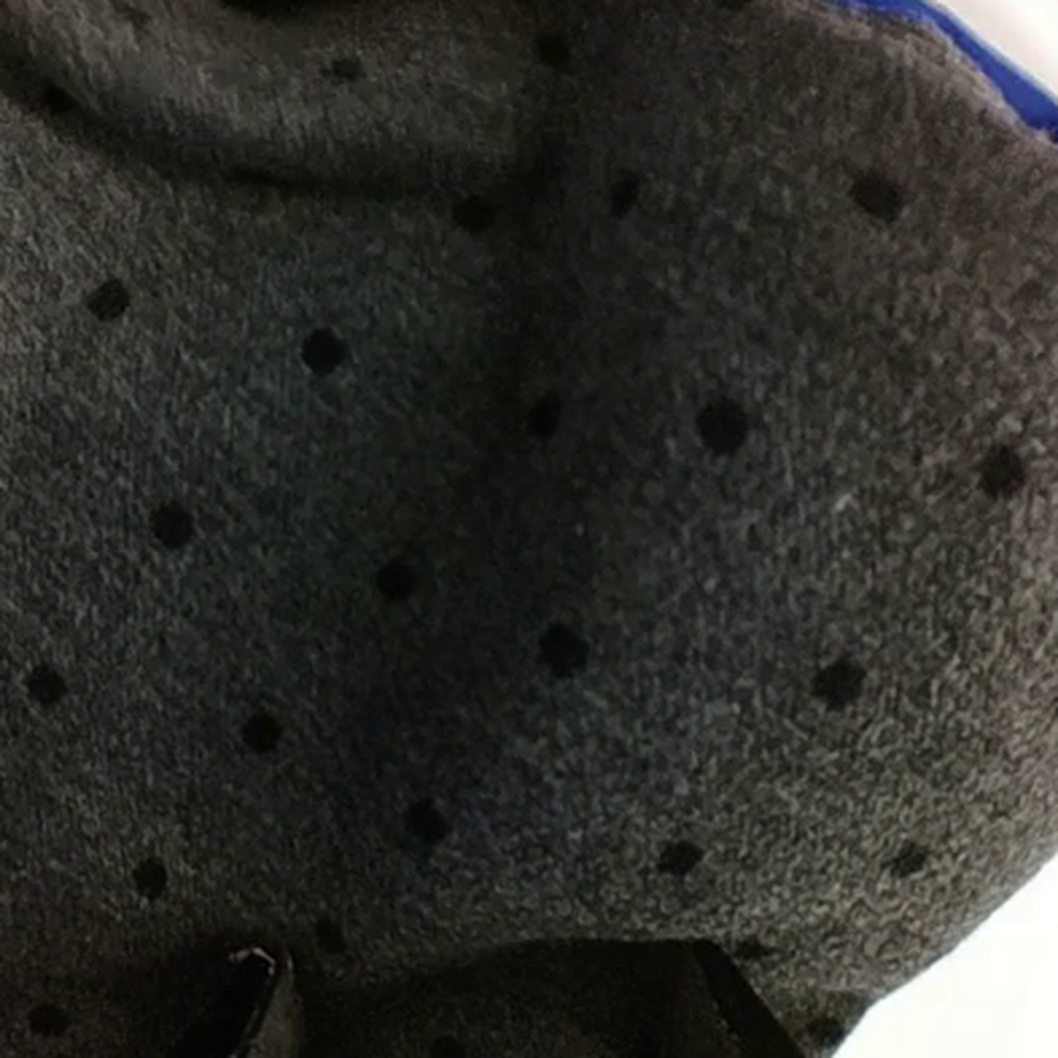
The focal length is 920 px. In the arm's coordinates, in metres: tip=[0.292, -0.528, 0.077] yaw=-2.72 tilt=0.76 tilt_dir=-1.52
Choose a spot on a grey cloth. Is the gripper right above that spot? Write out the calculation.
Grey cloth: at (459, 442)
Where the gripper would land: (488, 993)
Gap right in the image ≈ -0.007 m
Gap up in the image ≈ 0.061 m
Image right, in the arm's axes = (cos(yaw), sin(yaw)) = (cos(-2.72), sin(-2.72)) = (-0.912, -0.409)
Image up, in the arm's axes = (-sin(yaw), cos(yaw)) = (0.409, -0.912)
Move = gap right × image right + gap up × image up = -0.007 × (-0.912, -0.409) + 0.061 × (0.409, -0.912) = (0.031, -0.053) m
New position = tip + move = (0.292, -0.528) + (0.031, -0.053) = (0.323, -0.581) m
Length of the move = √(0.031² + (-0.053)²) = 0.061 m
Lined up (within 0.02 m)? 0.061 ≥ 0.02, so no
